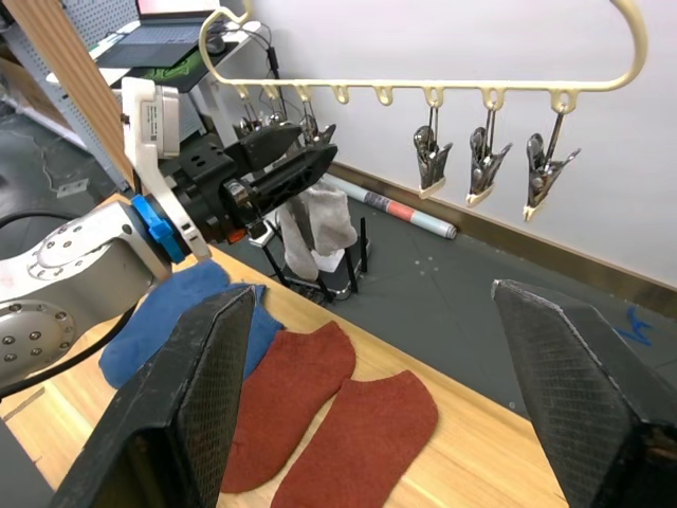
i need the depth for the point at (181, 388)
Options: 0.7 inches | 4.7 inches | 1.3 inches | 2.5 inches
2.5 inches
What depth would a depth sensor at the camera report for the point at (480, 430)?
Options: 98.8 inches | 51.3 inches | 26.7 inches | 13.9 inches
13.9 inches
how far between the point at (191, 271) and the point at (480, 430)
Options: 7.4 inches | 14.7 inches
14.7 inches
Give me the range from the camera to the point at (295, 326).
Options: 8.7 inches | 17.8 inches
17.8 inches
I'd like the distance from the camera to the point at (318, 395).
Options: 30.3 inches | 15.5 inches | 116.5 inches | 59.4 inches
15.5 inches
